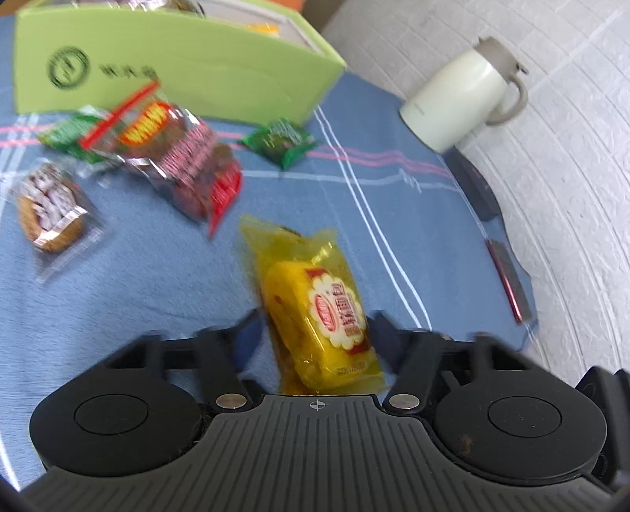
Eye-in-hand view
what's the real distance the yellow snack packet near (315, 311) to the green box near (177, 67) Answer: Roughly 7.7in
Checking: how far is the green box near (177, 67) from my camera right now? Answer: Roughly 6.6in
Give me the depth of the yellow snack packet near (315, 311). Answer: Roughly 5.4in
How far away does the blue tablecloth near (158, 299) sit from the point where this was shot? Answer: Roughly 5.4in
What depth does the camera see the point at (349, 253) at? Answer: Roughly 9.5in
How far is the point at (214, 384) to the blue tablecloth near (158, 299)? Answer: Roughly 3.7in
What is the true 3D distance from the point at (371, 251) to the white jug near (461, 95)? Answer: Roughly 15.2in
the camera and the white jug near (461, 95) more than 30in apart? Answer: No
